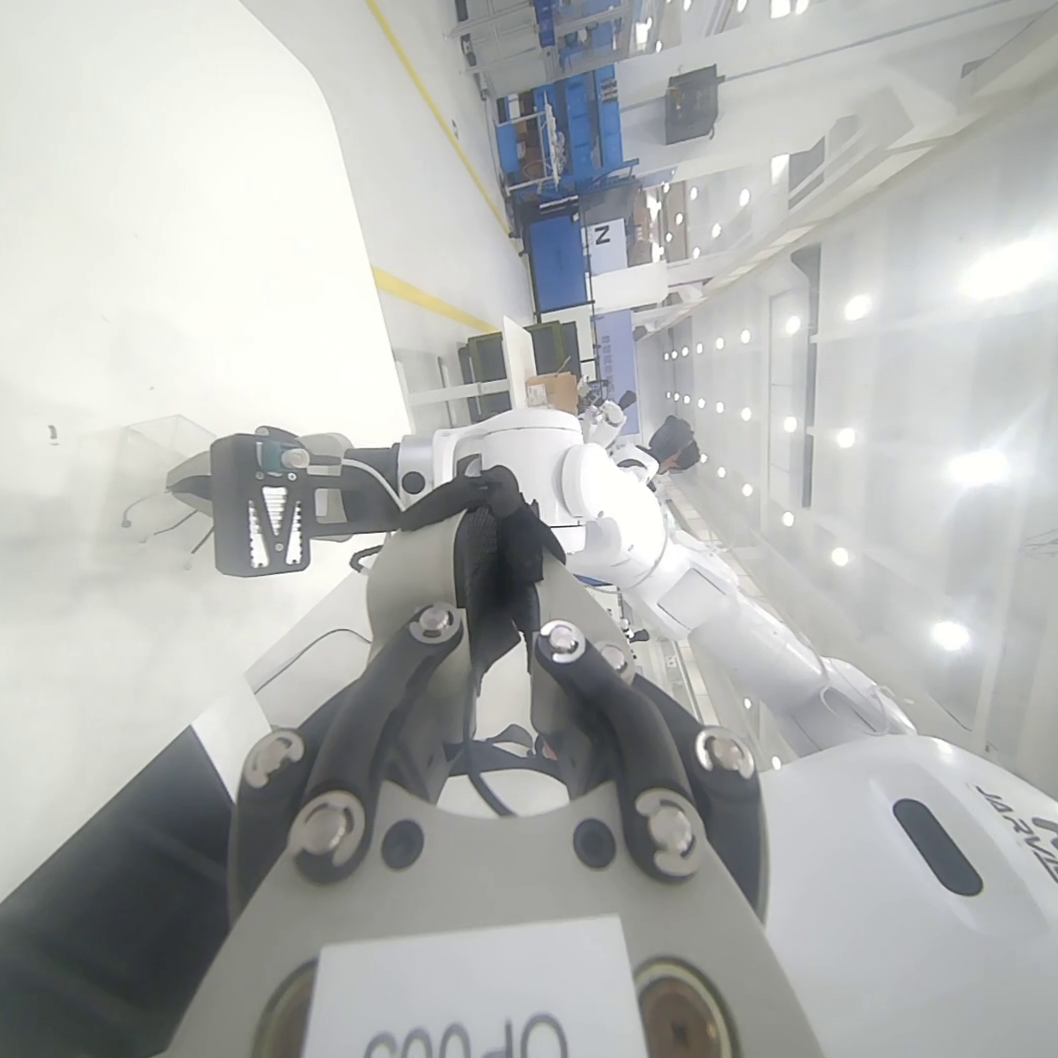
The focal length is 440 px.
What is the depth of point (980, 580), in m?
3.940
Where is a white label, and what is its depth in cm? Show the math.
Position in the image: (541, 990)
Endpoints: (316, 986), (633, 986)
Size in the image = 633 - 316 = 317 px
Real size ~ 3.4 cm
Distance = focal length * real size / size in the image = 440 * 3.4 / 317 = 4.7 cm
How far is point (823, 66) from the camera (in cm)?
410.3
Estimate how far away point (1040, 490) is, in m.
3.474
